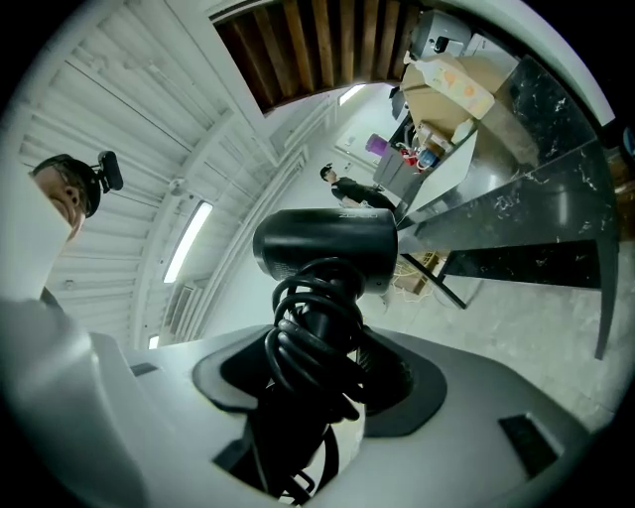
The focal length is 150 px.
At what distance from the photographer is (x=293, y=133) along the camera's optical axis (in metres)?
2.08

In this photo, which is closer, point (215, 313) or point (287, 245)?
point (287, 245)

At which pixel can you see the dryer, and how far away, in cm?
[326,248], 11.2 cm

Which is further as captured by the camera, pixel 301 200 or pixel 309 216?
pixel 301 200

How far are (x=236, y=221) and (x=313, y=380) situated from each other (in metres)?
3.00

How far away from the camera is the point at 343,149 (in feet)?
9.08

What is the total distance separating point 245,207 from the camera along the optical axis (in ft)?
8.53

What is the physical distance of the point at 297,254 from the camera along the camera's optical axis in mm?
117

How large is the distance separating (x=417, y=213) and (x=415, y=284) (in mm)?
1365

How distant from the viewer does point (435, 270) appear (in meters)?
1.40

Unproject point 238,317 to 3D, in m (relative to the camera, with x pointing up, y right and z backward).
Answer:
(-1.295, -1.521, -2.644)

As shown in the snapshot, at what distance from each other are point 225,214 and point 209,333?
2618 mm

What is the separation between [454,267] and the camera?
2.394ft

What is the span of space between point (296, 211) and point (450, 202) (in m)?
0.37

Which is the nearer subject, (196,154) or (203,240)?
(196,154)

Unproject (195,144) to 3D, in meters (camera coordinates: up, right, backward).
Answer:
(1.222, -1.347, -1.196)

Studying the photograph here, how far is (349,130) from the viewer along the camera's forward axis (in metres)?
2.77

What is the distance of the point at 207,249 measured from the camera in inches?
91.29
